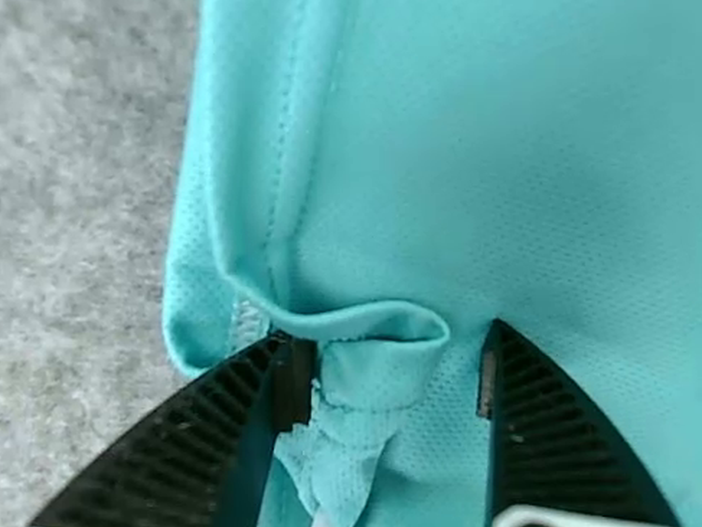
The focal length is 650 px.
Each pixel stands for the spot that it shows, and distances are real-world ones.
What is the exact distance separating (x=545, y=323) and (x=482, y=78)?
48 millimetres

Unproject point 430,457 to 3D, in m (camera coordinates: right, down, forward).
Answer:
(0.016, 0.039, 0.136)

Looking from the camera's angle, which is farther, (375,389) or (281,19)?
(375,389)

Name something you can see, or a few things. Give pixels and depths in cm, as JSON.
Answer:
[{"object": "hem", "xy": [363, 329], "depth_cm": 11.8}]

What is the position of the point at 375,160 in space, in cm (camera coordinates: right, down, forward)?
(0.4, -1.6, 10.2)

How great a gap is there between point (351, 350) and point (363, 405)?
0.012 metres

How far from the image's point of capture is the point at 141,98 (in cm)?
9.6

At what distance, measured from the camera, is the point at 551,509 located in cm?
8.1

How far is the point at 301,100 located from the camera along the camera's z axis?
0.312 feet

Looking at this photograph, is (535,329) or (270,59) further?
(535,329)

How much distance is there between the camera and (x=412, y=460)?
137mm

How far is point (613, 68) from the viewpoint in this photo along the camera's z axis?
0.095 meters

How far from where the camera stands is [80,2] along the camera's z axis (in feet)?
0.290

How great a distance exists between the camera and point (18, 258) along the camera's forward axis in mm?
110

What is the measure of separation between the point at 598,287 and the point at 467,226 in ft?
0.086

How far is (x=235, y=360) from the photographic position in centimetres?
11.0

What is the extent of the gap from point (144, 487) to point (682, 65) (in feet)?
0.306
